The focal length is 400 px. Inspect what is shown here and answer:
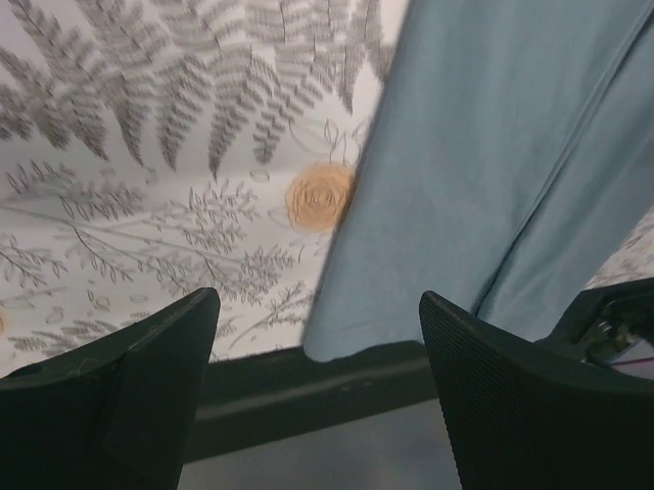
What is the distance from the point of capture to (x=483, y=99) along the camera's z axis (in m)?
0.198

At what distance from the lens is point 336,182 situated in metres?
0.200

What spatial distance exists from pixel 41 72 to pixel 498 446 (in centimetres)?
17.2

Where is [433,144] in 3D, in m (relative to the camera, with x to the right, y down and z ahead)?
(0.059, -0.053, 0.205)

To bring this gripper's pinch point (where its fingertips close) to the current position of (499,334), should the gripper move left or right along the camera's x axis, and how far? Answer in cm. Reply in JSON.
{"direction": "right", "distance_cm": 4.6}

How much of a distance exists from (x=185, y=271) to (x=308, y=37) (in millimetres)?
123

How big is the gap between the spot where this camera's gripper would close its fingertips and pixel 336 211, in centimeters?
7.3

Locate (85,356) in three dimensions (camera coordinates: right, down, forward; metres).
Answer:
(-0.048, 0.022, 0.082)

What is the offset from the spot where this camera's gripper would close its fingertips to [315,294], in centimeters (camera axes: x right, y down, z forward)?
(-0.1, 1.0, 9.6)

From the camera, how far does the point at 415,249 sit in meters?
0.250

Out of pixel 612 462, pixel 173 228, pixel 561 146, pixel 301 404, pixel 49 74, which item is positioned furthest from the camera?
pixel 301 404

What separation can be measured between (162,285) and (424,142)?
151 millimetres

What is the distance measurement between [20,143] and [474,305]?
0.287m

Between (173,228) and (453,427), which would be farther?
(173,228)

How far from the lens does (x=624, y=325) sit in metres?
0.424

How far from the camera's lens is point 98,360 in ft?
0.260

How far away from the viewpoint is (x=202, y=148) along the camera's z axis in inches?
6.58

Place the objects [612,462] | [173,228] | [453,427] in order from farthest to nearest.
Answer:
[173,228], [453,427], [612,462]

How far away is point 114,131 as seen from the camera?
15.2 cm

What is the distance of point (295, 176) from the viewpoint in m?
0.190

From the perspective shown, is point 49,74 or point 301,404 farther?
point 301,404

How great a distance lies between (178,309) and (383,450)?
15.04 inches

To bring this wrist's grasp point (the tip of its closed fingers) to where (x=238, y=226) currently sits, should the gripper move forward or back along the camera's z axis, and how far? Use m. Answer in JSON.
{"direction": "forward", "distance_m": 0.047}

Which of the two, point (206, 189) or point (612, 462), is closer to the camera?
point (612, 462)

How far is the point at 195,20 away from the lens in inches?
5.45

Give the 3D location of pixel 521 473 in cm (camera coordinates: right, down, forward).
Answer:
(3.8, 4.2, 7.4)

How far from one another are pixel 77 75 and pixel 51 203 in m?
0.054
